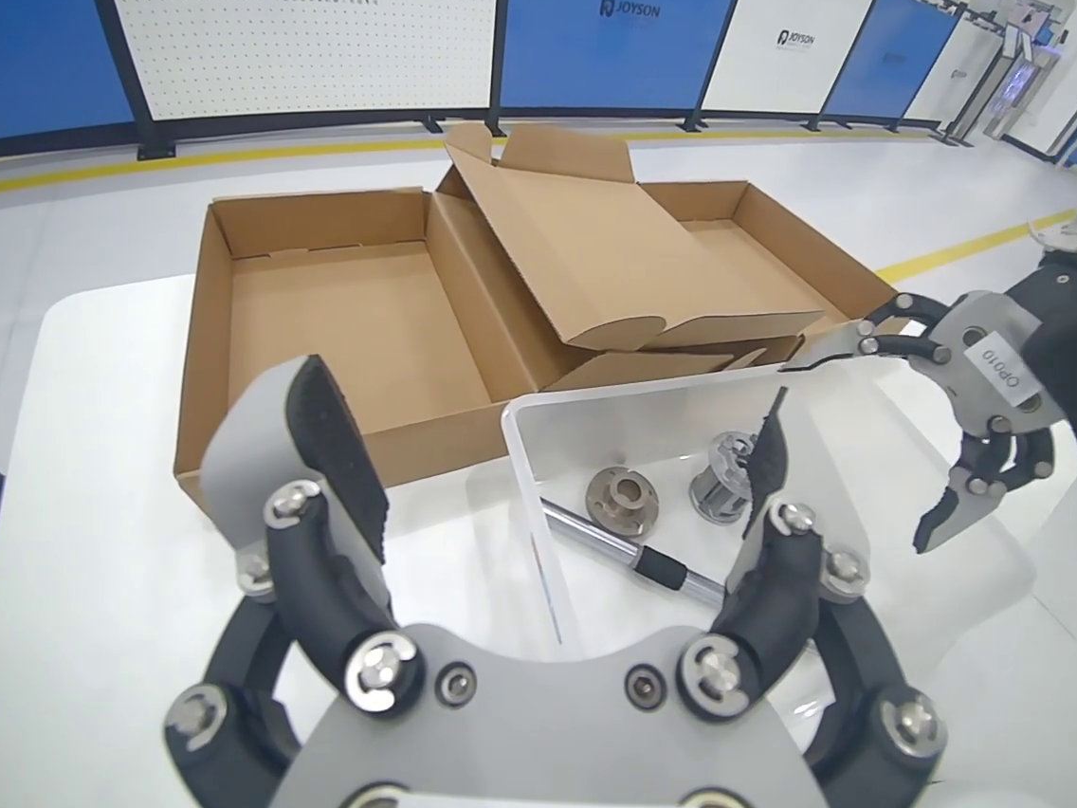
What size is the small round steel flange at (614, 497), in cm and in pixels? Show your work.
Physical size ~ 5.6 cm
Opposite edges: (589, 484), (656, 518)
Apparent size = sqrt((656 - 589)**2 + (518 - 484)**2) = 75 px
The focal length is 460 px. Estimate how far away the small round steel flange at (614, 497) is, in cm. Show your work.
Depth = focal length * physical size / apparent size = 460 * 5.6 / 75 = 34.3 cm
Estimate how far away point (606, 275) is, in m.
0.407
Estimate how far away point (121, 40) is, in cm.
135.0
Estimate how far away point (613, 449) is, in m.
0.363
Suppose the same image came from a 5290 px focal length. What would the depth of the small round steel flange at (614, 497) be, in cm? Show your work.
Depth = focal length * physical size / apparent size = 5290 * 5.6 / 75 = 395.0 cm
